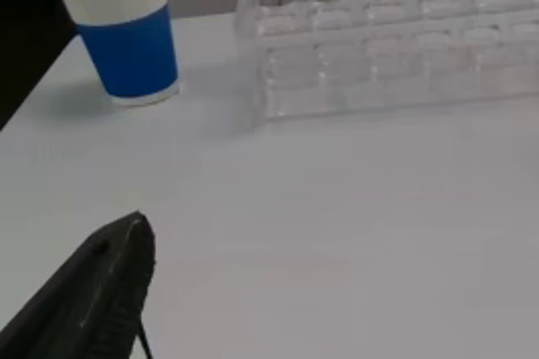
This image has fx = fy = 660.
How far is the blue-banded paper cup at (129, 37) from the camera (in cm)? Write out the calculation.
Physical size ≈ 6.3 cm
Endpoints: (84, 43), (170, 32)
Size in the image = √((170 - 84)² + (43 - 32)²) = 87 px
Distance = focal length × physical size / size in the image = 660 × 6.3 / 87 = 47.8 cm
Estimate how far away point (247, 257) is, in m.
0.36
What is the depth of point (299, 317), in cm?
31.8
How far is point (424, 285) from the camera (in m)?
0.33
